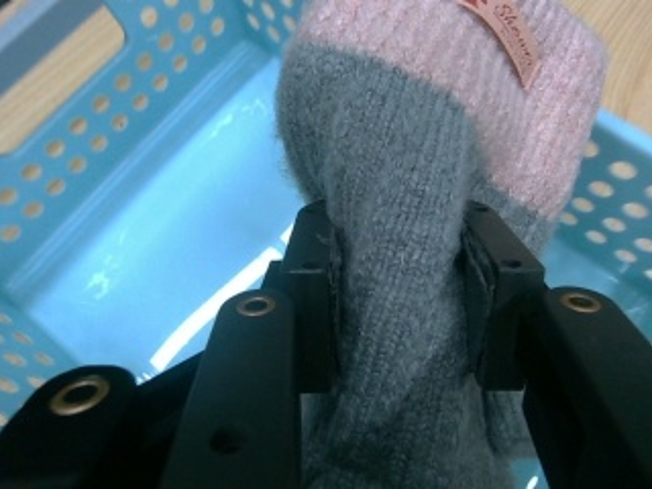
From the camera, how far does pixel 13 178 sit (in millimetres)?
209

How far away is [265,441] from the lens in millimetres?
50

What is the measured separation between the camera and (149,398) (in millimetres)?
66

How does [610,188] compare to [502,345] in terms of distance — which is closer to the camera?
[502,345]

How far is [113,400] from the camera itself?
61 millimetres

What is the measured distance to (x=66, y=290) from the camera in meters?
0.235

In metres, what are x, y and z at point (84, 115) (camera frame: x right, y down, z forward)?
(-0.113, -0.061, 0.218)

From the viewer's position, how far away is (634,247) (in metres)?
0.178

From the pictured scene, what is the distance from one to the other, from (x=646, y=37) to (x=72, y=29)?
0.302 meters

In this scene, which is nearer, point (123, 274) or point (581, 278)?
point (581, 278)

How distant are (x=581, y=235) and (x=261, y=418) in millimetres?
192

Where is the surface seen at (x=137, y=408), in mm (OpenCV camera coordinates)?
(-26, 23, 63)

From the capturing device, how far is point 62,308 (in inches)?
9.14

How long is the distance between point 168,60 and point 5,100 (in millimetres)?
111

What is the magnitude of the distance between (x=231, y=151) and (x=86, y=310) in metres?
0.110

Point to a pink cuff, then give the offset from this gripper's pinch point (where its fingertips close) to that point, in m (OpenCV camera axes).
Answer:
(547, 129), offset (0.030, -0.034, -0.017)

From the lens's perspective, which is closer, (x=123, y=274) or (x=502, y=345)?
(x=502, y=345)

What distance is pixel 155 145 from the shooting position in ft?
0.834
